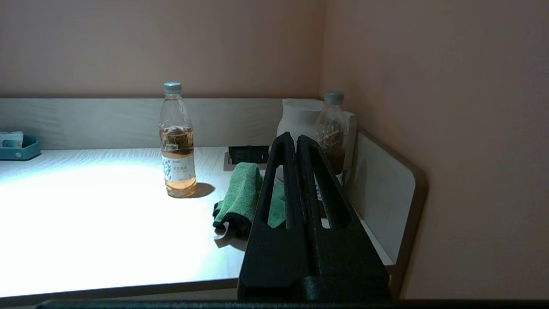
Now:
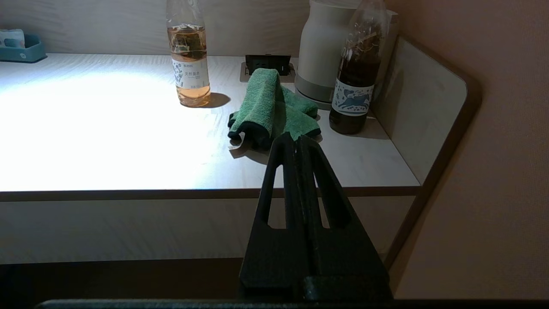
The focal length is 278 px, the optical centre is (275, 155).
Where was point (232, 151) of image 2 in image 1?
[217, 240]
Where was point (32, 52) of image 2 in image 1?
[28, 151]
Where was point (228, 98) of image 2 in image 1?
[213, 188]
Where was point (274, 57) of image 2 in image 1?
[255, 147]
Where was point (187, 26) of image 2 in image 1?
[177, 128]
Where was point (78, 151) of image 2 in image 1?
[65, 249]
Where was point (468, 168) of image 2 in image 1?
[430, 245]
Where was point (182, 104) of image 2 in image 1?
[169, 195]
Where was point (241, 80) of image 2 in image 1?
[224, 169]
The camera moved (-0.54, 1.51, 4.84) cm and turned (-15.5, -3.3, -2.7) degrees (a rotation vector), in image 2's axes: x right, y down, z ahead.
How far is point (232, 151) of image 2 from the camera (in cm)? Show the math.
Match in image 1: (217, 240)
Lens distortion: small
With the camera's turn undone = (217, 240) rotated by (15.5, 3.3, 2.7) degrees = (234, 160)
Disparity in y = 160 - 151 = 9 px, too small to triangulate
Estimated depth: about 43.9 cm
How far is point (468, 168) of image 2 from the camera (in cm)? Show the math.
Match in image 1: (430, 245)
Lens distortion: small
With the camera's turn undone = (430, 245) rotated by (15.5, 3.3, 2.7) degrees = (440, 176)
Disparity in x = 440 - 468 = -28 px
Pixels from centre = 440 - 275 = 165 px
Depth = (focal length * move right - pixels from centre * move ahead) / disparity = (278 * (-0.54) - 165 * 4.84) / (-28) = (-150.12 - 798.6) / (-28) = -948.72 / (-28) = 33.9 cm
